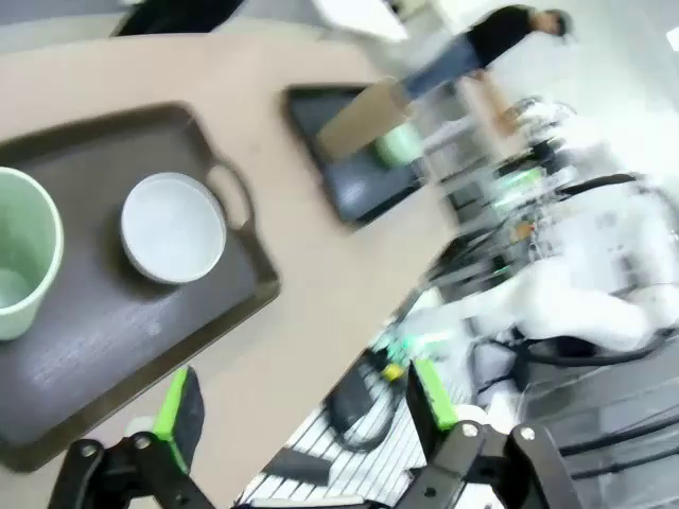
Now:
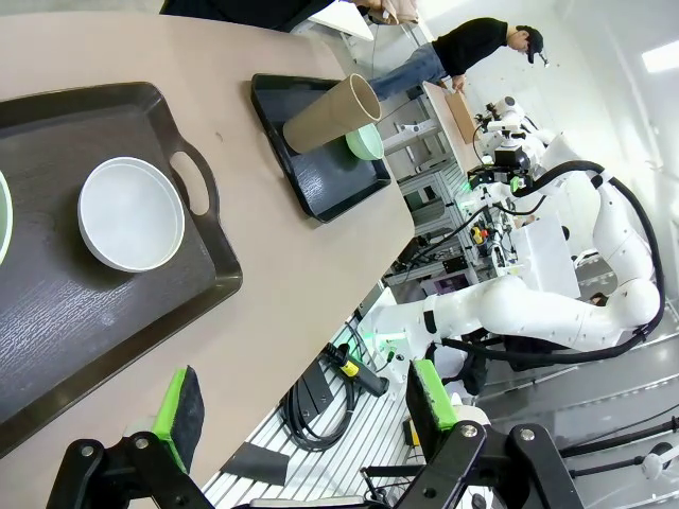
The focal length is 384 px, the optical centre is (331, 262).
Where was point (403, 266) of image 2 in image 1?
[447, 265]
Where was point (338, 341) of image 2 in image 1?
[378, 346]
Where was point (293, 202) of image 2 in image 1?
[332, 207]
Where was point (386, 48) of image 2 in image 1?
[421, 43]
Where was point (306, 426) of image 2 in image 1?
[349, 429]
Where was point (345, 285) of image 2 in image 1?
[385, 288]
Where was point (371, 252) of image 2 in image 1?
[411, 254]
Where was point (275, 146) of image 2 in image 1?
[311, 155]
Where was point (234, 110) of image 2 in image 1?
[269, 122]
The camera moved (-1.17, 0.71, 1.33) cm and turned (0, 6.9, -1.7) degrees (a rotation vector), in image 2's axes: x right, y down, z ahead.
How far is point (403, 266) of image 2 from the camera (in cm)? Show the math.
In image 1: (447, 265)
Lens distortion: small
With the camera's turn undone = (447, 265) rotated by (0, -6.9, 1.7) degrees = (398, 268)
Disparity in x = 398 - 403 = -5 px, too small to triangulate
Depth by eye ≈ 262.1 cm
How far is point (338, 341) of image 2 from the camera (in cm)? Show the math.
In image 1: (378, 346)
Lens distortion: small
With the camera's turn undone = (378, 346) rotated by (0, -6.9, 1.7) degrees = (329, 346)
Disparity in x = 329 - 338 = -9 px, too small to triangulate
Depth by eye ≈ 87.5 cm
